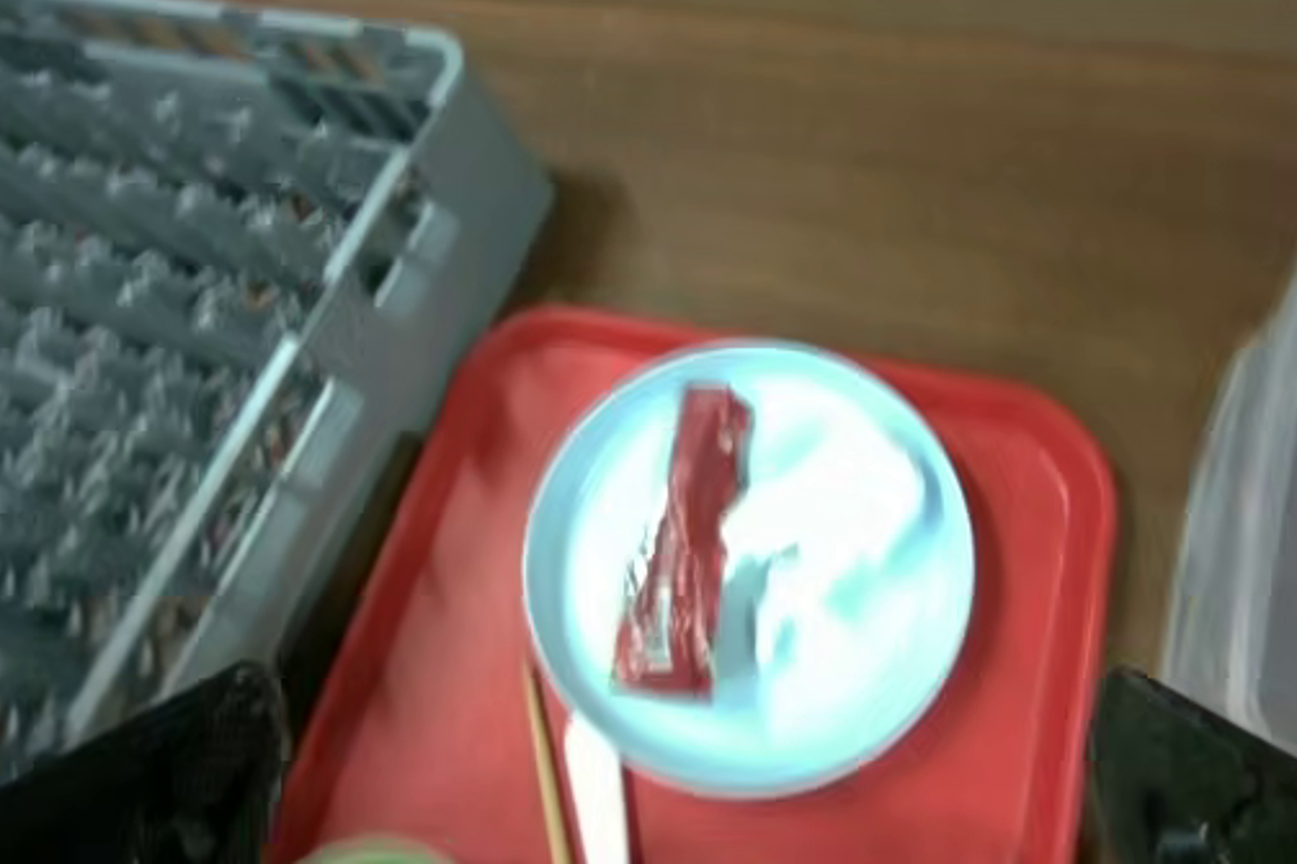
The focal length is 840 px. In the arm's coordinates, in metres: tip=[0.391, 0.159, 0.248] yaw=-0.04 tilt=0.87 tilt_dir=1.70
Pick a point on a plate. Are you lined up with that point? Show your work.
Plate: at (849, 584)
Spot straight below the gripper: (812, 755)
Offset right in the image ~ 0.017 m
Offset up in the image ~ 0.064 m
Image right, in the arm's axes = (cos(yaw), sin(yaw)) = (cos(-0.04), sin(-0.04)) = (0.999, -0.040)
Image up, in the arm's axes = (-sin(yaw), cos(yaw)) = (0.040, 0.999)
Move = offset right * image right + offset up * image up = 0.017 * (0.999, -0.040) + 0.064 * (0.040, 0.999) = (0.020, 0.063) m
Target = tip + move = (0.391, 0.159) + (0.020, 0.063) = (0.411, 0.222) m
Length of the move = sqrt(0.020**2 + 0.063**2) = 0.066 m
Lined up (within 0.02 m)? 0.066 >= 0.02, so no
